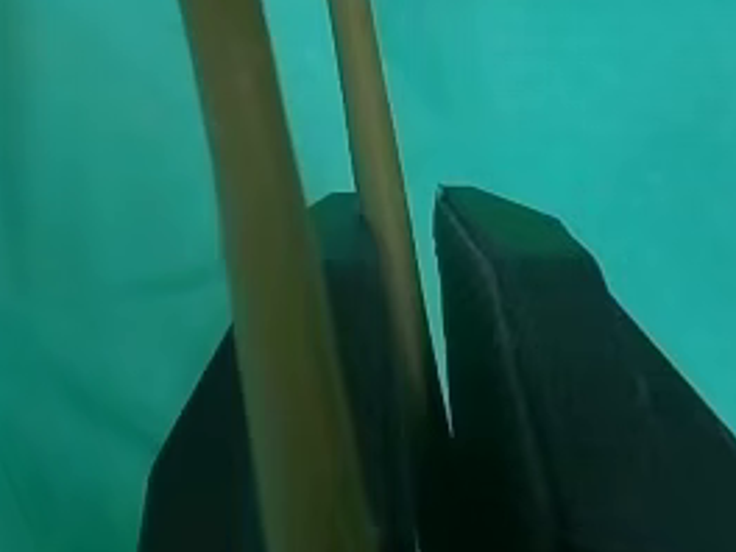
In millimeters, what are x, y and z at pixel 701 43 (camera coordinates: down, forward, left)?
(-35, 164, -50)

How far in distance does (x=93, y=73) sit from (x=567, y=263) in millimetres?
93

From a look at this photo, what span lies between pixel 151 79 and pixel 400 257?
5.6cm

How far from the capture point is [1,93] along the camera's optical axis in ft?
0.49

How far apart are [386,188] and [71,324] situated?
4.6cm

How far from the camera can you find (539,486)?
0.07 m

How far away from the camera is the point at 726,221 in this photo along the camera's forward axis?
0.16 metres

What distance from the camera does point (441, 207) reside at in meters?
0.09

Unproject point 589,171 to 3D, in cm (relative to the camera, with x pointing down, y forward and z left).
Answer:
(-1.5, 15.8, -3.2)

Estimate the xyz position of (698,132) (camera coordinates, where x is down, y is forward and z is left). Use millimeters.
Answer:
(-21, 161, -48)

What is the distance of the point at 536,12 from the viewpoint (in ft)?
0.53

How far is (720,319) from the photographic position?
15.6cm

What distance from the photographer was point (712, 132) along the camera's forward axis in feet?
0.53

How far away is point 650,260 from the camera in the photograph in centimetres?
15.6

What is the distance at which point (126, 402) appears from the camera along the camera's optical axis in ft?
0.47
